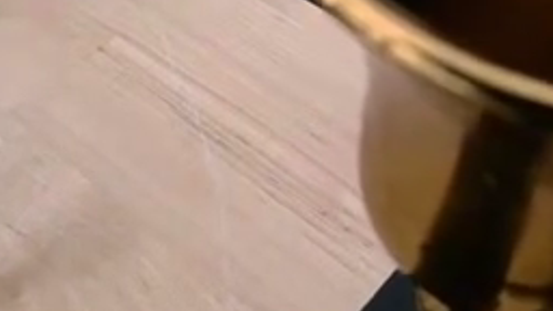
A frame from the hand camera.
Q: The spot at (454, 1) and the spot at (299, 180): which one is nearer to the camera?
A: The spot at (454, 1).
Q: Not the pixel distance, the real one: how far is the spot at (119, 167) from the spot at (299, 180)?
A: 0.057 m.
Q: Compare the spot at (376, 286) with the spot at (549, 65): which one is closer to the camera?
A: The spot at (549, 65).
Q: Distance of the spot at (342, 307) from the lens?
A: 0.193 m.
